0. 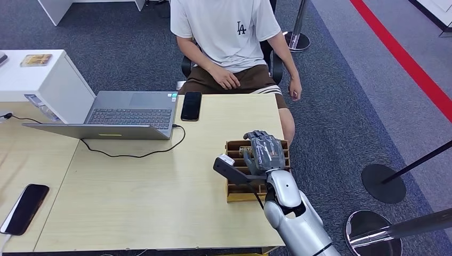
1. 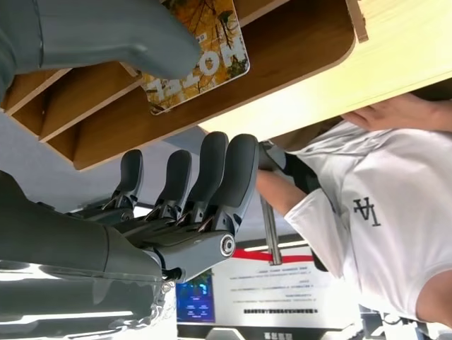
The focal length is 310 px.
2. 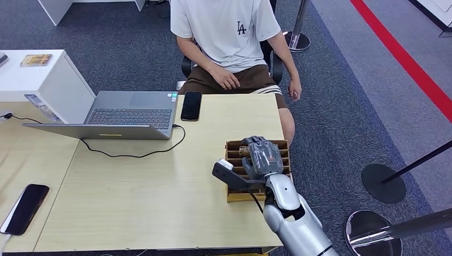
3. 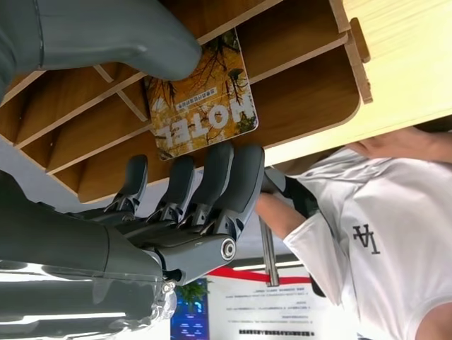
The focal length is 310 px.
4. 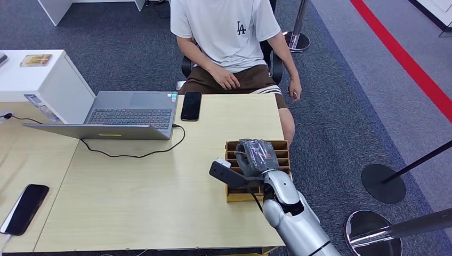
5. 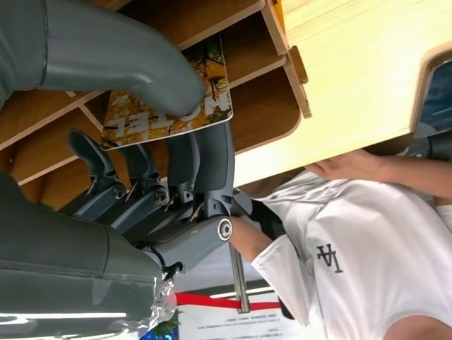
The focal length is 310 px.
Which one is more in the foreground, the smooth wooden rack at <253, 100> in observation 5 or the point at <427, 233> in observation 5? smooth wooden rack at <253, 100> in observation 5
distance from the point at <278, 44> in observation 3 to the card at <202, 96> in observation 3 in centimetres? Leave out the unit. 3.6
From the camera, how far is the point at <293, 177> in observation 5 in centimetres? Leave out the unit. 77.3
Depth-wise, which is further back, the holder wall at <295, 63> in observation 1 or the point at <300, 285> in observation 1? point at <300, 285> in observation 1
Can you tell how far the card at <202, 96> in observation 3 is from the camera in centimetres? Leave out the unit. 12.8
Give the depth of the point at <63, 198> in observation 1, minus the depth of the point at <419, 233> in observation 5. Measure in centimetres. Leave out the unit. 204.4
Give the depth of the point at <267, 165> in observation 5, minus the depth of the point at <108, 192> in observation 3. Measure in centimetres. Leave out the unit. 26.4
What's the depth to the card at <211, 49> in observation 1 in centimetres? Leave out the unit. 12.0
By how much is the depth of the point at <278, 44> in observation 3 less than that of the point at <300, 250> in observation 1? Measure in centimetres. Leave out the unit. 499.4
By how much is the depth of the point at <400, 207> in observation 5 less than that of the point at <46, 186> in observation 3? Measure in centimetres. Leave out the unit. 151.2
